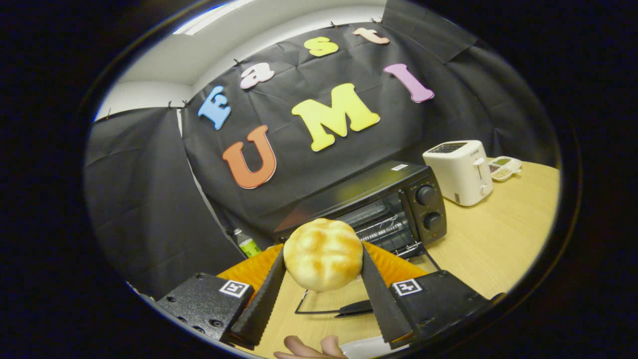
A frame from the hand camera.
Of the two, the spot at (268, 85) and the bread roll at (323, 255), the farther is the spot at (268, 85).
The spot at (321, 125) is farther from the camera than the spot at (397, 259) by sixty-one centimetres.
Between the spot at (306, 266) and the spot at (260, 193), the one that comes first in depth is the spot at (306, 266).
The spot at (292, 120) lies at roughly seventy-three centimetres from the camera.
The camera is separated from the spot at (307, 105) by seventy-two centimetres.
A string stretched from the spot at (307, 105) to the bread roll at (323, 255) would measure eighty centimetres.
